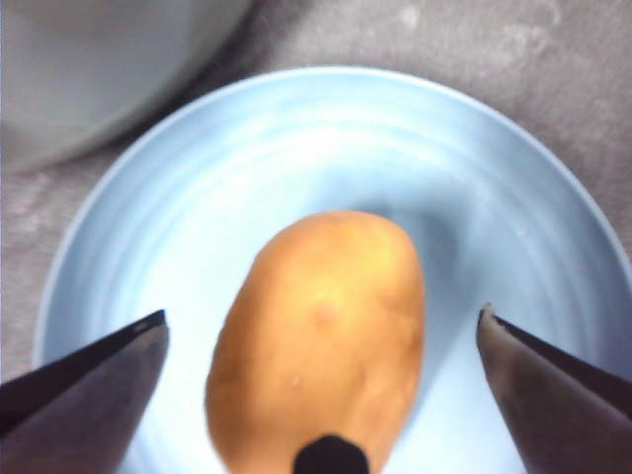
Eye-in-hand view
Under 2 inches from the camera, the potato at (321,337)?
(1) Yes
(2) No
(2) No

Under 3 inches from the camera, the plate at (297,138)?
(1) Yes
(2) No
(2) No

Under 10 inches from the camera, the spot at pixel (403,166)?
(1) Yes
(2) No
(1) Yes

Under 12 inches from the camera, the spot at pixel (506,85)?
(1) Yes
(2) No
(1) Yes

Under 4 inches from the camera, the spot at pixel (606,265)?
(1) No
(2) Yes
(1) No

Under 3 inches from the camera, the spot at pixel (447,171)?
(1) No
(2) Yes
(1) No

